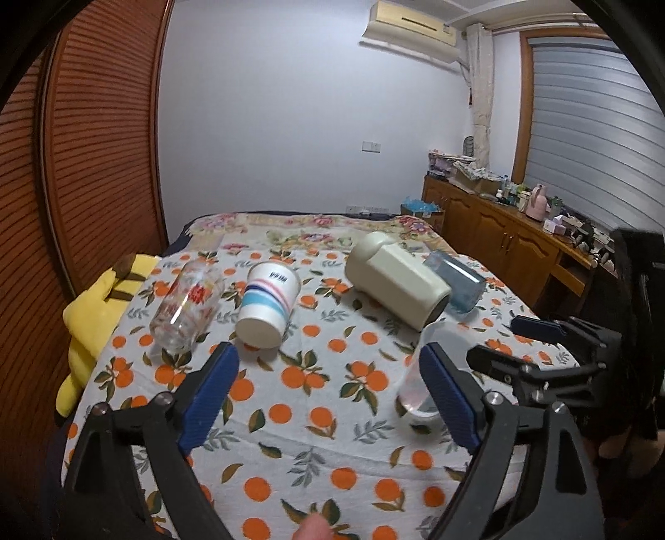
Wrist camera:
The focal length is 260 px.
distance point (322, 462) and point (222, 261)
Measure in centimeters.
Approx. 35.9 cm

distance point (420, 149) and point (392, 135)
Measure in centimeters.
Approx. 32.8 cm

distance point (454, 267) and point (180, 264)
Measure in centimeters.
Approx. 45.7 cm

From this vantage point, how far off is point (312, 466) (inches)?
Approx. 6.3 in

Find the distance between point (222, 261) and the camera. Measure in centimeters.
Approx. 42.0 cm

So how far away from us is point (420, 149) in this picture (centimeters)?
Approx. 209.4 cm

